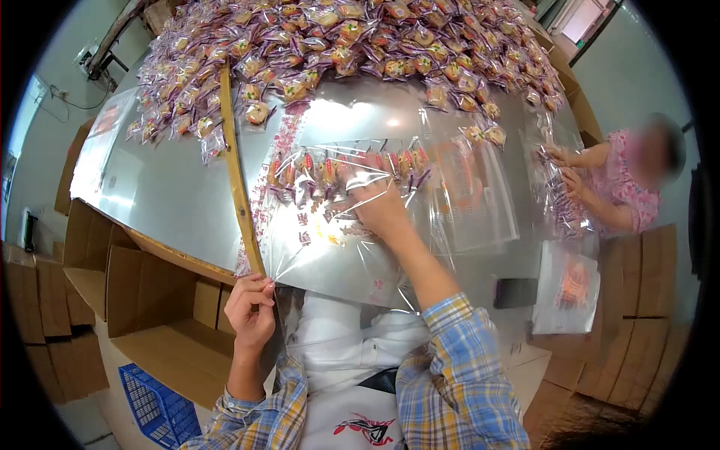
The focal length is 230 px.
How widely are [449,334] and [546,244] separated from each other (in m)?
0.491

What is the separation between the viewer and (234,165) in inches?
17.72

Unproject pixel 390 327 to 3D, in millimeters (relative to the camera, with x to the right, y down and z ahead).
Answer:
(87, 260, 528)

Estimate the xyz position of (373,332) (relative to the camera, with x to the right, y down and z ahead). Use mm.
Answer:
(47, 282, 544)

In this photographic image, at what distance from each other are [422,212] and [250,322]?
1.350ft

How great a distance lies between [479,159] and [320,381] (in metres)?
0.690

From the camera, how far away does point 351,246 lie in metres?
0.474

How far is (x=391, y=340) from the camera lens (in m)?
0.500

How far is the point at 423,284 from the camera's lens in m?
0.362

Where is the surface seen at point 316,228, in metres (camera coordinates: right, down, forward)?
(-0.080, 0.011, 0.471)

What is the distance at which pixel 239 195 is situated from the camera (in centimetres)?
44.7

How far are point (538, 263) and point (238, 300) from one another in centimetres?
72.2

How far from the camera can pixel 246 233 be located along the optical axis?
0.440m

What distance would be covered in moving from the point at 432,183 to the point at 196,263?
0.596 metres

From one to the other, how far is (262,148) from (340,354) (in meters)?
0.518

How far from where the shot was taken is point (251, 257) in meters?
0.432

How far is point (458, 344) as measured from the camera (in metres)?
0.267

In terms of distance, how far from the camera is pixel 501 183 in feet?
1.798
